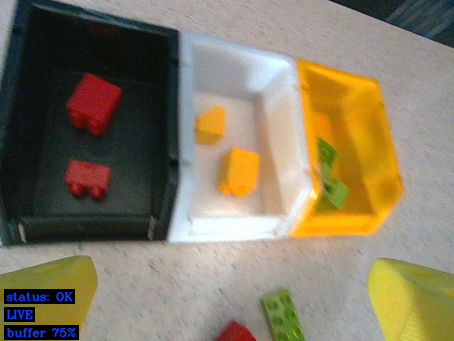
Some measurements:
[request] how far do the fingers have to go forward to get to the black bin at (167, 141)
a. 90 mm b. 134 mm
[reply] b.
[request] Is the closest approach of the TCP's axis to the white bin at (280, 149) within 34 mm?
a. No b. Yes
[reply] a.
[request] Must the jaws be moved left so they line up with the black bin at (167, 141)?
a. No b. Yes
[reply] b.
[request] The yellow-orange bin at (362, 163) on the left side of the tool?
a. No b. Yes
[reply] a.
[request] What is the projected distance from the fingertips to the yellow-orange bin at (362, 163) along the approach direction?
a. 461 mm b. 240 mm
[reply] b.
